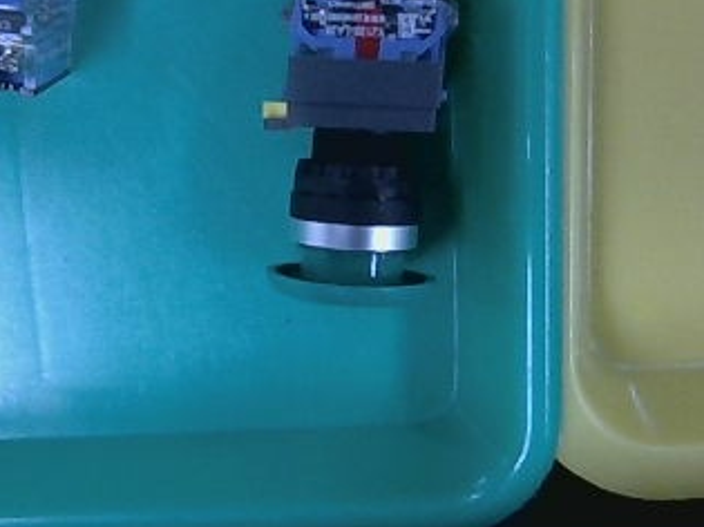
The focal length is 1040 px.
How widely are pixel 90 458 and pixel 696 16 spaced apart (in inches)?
7.24

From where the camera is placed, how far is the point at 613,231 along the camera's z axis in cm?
26.5

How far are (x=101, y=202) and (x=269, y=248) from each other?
43 mm

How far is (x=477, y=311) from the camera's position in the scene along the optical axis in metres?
0.253

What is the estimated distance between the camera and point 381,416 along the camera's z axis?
0.267m

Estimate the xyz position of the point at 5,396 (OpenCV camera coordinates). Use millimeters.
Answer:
(-89, 34, 261)

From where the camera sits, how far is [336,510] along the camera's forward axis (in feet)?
0.809

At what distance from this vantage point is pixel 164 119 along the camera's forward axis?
0.816ft

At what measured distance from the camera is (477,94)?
0.238 m

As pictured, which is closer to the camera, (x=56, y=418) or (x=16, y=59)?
(x=16, y=59)

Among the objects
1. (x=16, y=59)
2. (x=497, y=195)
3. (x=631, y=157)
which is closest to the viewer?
(x=16, y=59)

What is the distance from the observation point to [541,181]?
0.230 meters

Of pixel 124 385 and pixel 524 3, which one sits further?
pixel 124 385

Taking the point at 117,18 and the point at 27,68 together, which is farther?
the point at 117,18

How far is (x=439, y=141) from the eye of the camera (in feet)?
0.822

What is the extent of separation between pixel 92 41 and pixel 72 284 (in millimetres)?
60

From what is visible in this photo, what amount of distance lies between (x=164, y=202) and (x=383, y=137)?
0.062 metres

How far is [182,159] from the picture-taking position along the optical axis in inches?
9.88

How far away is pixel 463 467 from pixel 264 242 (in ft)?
0.239

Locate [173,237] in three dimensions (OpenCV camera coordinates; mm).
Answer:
(-44, -6, 255)

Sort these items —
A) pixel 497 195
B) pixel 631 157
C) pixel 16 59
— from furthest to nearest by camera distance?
pixel 631 157, pixel 497 195, pixel 16 59

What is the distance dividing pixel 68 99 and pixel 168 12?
32 mm

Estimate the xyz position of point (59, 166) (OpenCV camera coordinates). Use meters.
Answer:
(-0.071, -0.024, 0.250)
